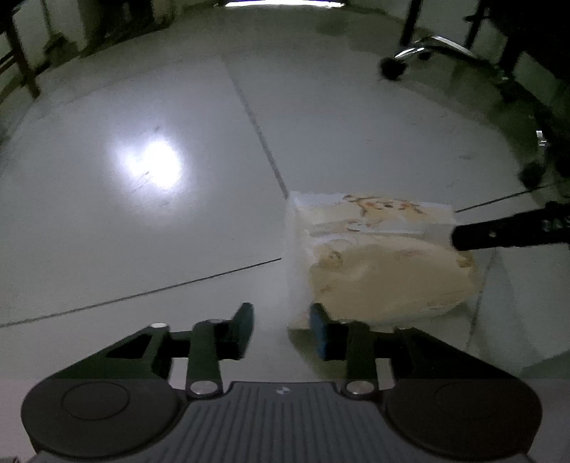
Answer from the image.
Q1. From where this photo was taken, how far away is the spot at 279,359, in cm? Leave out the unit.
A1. 20.4

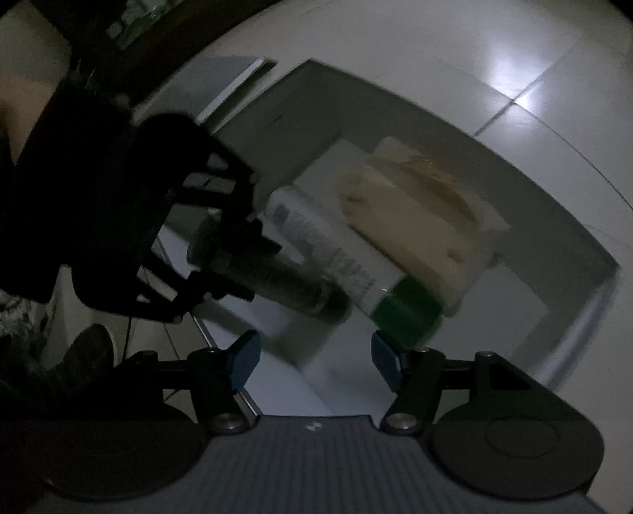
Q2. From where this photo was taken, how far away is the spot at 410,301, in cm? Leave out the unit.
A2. 21.8

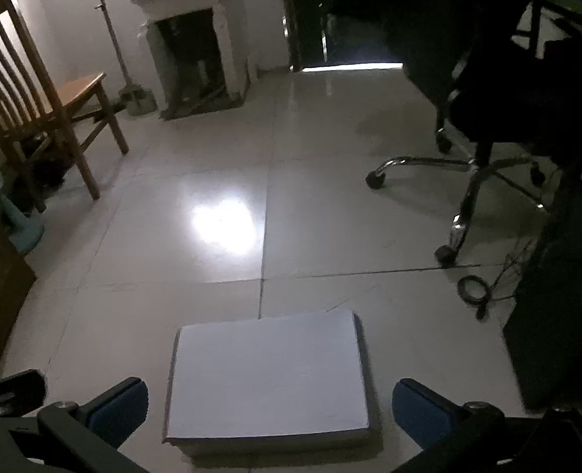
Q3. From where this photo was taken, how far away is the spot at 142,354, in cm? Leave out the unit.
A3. 86.1

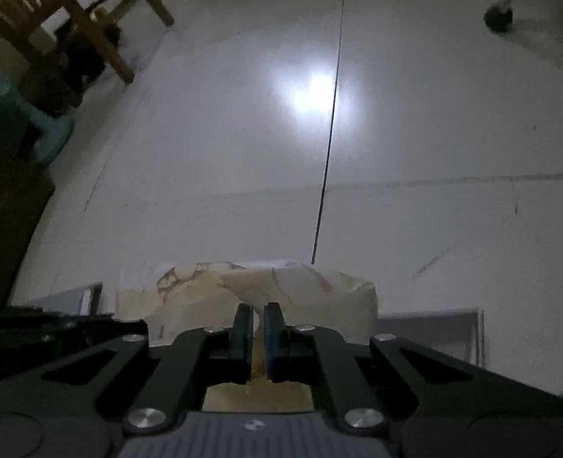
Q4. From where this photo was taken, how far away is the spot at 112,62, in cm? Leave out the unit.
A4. 99.6

